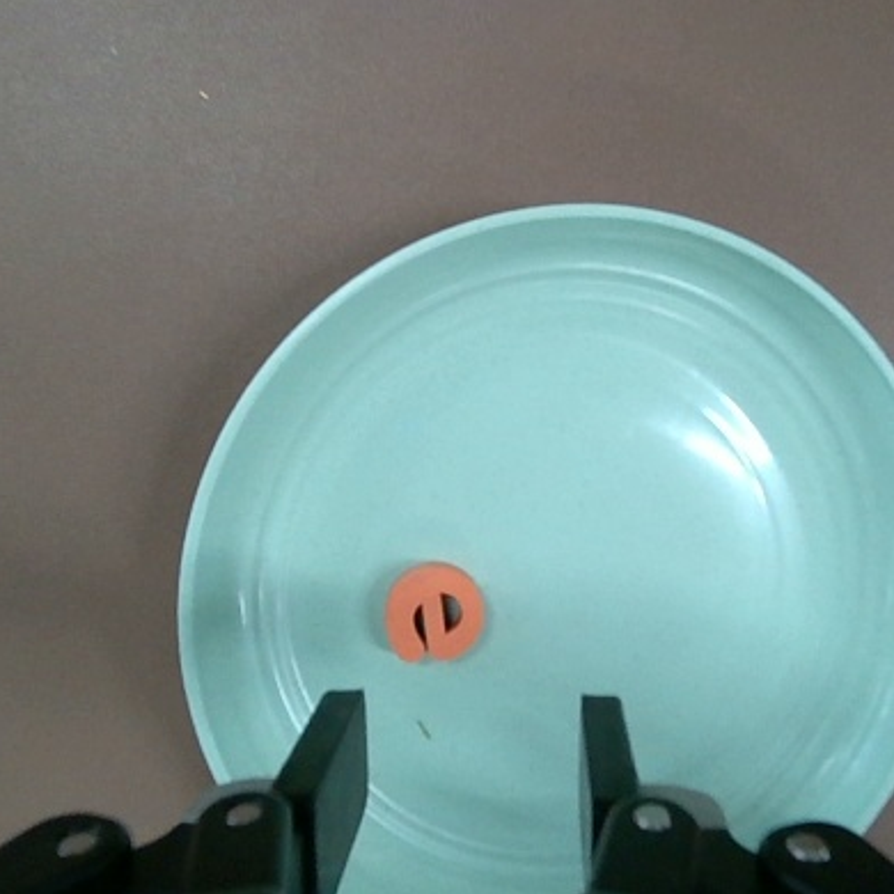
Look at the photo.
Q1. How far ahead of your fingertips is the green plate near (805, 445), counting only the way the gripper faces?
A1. 8.4 cm forward.

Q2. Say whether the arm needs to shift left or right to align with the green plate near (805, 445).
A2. It's right for the green plate near (805, 445).

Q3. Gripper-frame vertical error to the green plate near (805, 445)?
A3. It's 4.5 cm up.

